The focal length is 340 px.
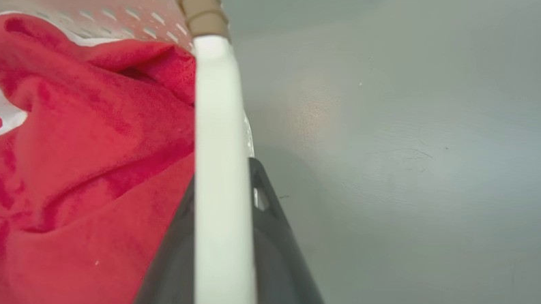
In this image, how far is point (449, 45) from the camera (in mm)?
352

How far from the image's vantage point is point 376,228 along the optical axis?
30.1 cm

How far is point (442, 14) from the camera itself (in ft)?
1.176

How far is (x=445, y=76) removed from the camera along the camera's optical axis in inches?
13.65

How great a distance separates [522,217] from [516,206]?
0.037 ft

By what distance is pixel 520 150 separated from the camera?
0.328 m

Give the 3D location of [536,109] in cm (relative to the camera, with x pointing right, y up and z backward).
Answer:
(24.9, 4.0, -33.0)

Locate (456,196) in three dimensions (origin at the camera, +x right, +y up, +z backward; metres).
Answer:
(0.171, -0.041, -0.322)

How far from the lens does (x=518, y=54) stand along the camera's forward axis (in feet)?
1.121

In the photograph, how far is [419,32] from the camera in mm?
354

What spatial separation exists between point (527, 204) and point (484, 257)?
0.064m

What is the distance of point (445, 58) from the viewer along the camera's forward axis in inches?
13.79

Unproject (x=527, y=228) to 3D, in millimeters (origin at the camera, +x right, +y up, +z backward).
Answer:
(237, -71, -321)

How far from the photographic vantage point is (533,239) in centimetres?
31.9
